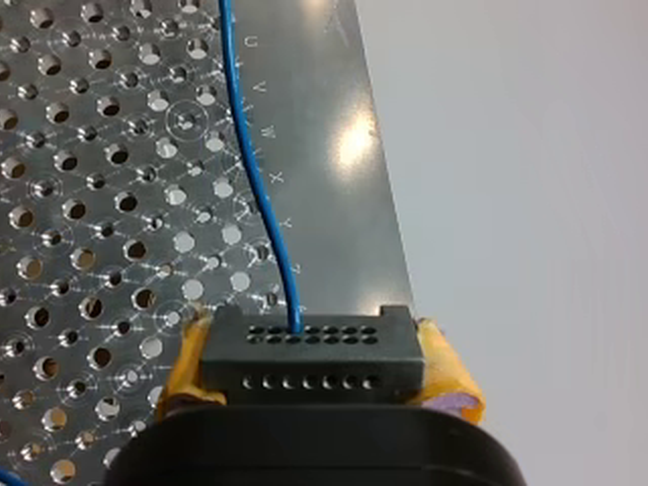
Which is farther from the spot the photo was taken from, the point at 438,108 or the point at 61,343?
The point at 438,108.
From this vantage point, how far off is the point at 302,37?
Approximately 10.6 inches.
Quick one: depth of the point at 351,260?
Approximately 10.3 inches.
How far from the camera would you say the point at 478,304 is?
Approximately 10.9 inches.
Compute the depth of the point at 51,424 in camera coordinates.
Approximately 9.1 inches.
In this picture, how far from the camera is the point at 365,126?
Approximately 10.6 inches.
how far the point at 478,304 from the point at 365,126
Approximately 3.7 inches.
